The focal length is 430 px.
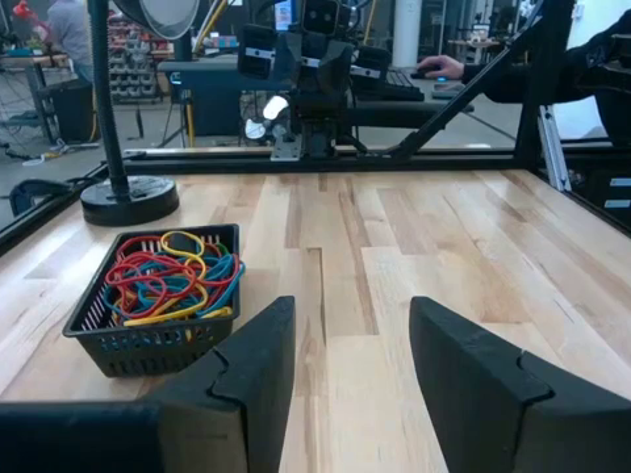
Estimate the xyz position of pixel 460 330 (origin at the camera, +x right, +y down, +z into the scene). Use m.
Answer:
(0.029, 0.019, 0.084)

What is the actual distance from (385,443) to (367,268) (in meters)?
0.152

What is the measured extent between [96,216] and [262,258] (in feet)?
0.602

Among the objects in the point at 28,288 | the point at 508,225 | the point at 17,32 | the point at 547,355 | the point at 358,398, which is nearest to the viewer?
the point at 358,398

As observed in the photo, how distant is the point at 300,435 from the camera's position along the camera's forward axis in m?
0.222

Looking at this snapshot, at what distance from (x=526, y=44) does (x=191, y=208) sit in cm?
47.6

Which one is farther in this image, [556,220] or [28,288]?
[556,220]

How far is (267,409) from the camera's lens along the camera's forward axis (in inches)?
2.77

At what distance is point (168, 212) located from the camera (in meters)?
0.440

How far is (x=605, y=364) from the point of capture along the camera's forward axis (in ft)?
0.850

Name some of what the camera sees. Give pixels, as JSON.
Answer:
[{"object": "rubber bands", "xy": [171, 272]}]

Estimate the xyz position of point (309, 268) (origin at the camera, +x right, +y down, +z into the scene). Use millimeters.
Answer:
(-5, 26, 347)

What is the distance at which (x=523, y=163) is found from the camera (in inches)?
22.21

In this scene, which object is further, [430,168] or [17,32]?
[17,32]

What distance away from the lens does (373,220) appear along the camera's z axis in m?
0.415

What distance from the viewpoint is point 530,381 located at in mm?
63

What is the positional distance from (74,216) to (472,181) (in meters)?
0.432

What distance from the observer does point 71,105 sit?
2.927 metres
